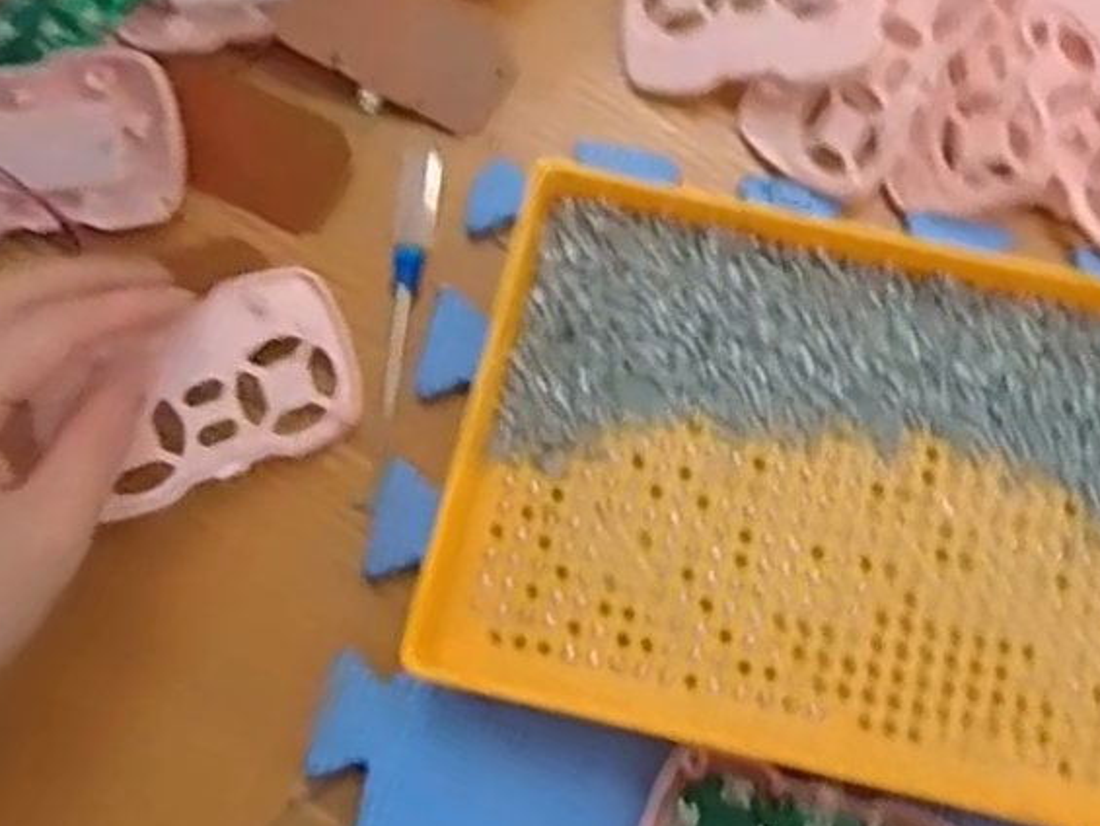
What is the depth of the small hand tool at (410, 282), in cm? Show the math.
Edge pixels: (427, 149), (383, 415)
Real span across the line of sight ≈ 8.6 cm
Span in the image = √((427 - 383)² + (415 - 149)²) = 270 px
Focal length ≈ 1250 px
Distance from the camera = focal length · real span / span in the image = 1250 · 8.6 / 270 = 39.8 cm
